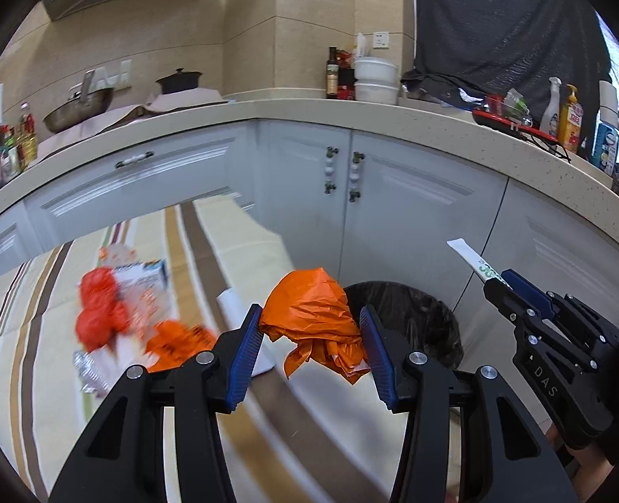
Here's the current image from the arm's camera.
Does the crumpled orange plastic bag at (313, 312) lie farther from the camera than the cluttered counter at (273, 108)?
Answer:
No
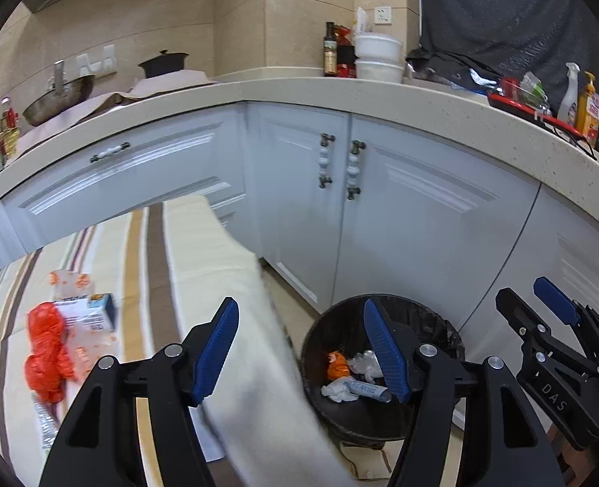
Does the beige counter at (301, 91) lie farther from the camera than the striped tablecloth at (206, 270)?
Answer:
Yes
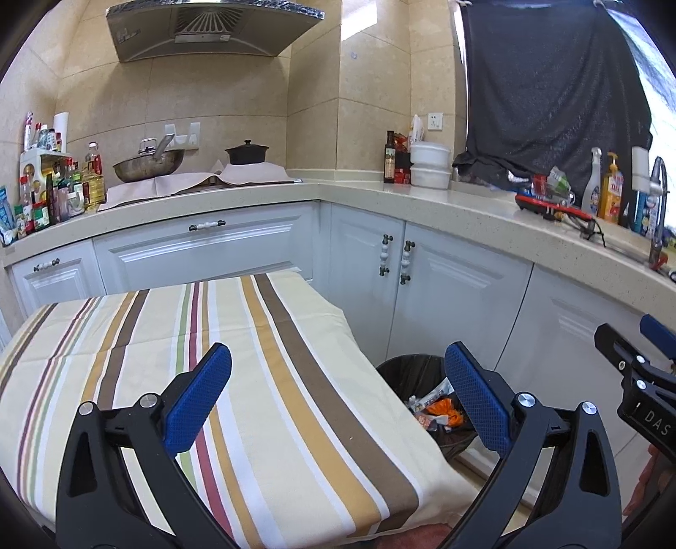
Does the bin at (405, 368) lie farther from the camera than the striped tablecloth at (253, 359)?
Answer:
Yes
